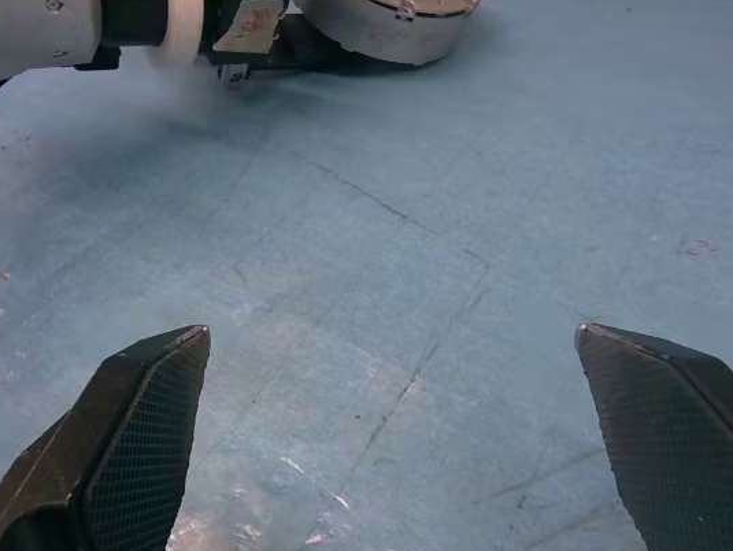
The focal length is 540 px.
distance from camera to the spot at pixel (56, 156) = 9.8 in
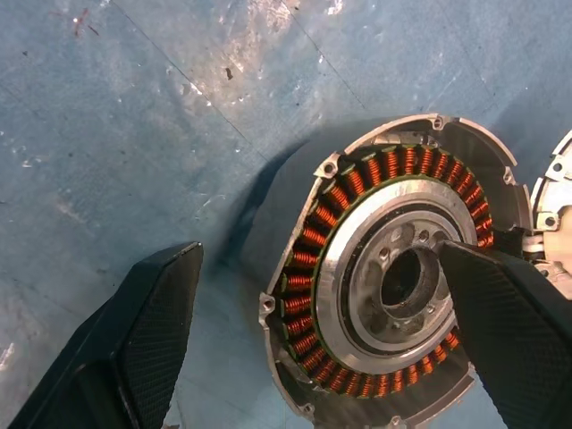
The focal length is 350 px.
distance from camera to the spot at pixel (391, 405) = 4.5 in
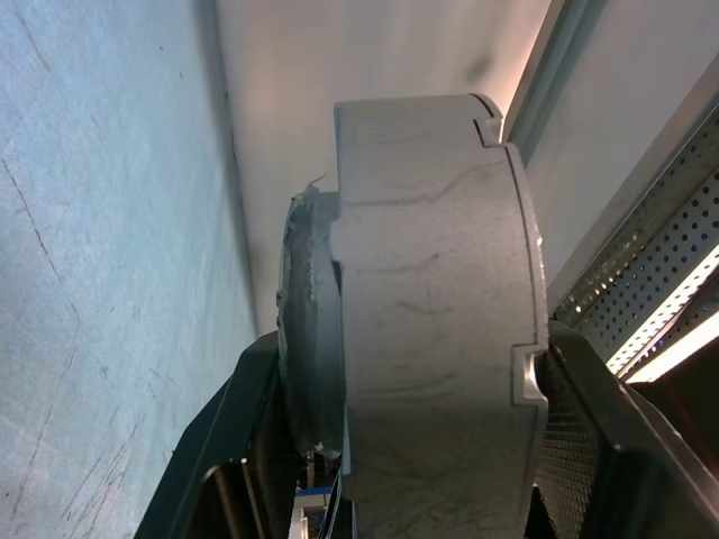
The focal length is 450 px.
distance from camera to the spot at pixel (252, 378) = 3.0 in
